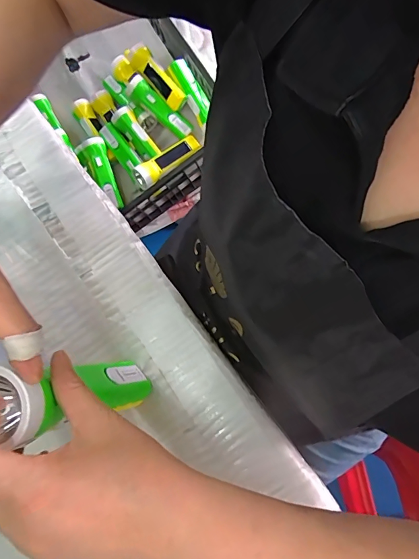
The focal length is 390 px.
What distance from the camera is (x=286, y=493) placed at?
34.3 centimetres

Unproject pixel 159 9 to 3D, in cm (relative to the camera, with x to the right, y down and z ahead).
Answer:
(-3.3, -18.2, 26.1)

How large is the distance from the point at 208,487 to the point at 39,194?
365 mm

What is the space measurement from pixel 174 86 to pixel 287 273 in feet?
2.434

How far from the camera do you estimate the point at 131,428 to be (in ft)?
0.751

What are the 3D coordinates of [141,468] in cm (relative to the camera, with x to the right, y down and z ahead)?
(-3.7, 10.2, 20.9)

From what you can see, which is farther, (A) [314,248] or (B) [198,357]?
(B) [198,357]

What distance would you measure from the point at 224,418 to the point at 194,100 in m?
0.729

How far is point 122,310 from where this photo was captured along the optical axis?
0.399m

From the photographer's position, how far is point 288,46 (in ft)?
0.639

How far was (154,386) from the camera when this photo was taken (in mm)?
379

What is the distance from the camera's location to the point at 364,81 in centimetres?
15.9

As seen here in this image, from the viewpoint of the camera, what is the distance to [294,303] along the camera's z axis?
22.8cm

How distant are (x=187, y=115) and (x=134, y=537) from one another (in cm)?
84.9

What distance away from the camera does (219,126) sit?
0.258m

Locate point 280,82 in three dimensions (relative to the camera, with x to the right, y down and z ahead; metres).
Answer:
(0.037, -0.102, 0.202)

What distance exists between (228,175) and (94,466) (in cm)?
18.7

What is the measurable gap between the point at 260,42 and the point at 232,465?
330 mm

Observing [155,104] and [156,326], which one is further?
[155,104]

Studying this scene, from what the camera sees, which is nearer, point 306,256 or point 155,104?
point 306,256

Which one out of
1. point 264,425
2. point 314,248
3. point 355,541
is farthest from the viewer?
point 264,425

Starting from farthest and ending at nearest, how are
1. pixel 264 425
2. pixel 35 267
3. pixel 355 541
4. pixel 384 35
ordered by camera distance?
1. pixel 35 267
2. pixel 264 425
3. pixel 355 541
4. pixel 384 35

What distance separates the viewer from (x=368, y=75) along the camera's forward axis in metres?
0.158
